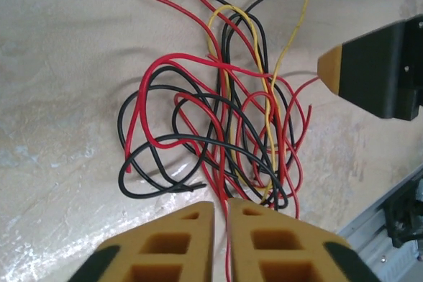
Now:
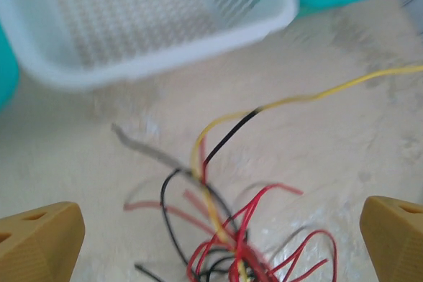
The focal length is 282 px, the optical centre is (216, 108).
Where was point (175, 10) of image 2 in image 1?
out of view
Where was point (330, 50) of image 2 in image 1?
out of view
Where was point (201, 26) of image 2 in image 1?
out of view
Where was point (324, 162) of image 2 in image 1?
hidden
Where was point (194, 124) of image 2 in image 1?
out of view
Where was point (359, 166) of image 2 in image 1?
hidden
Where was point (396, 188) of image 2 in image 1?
[397, 124]
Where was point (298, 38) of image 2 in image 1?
out of view
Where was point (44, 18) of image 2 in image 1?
out of view
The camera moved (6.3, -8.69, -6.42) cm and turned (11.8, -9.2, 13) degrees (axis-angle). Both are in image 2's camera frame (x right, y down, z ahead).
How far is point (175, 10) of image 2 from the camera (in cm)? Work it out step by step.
Same point in image 1: out of view, so can't triangulate
Depth by eye ≈ 36.1 cm
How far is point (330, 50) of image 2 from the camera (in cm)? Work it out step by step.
Same point in image 1: out of view, so can't triangulate
Depth by eye ≈ 45.3 cm
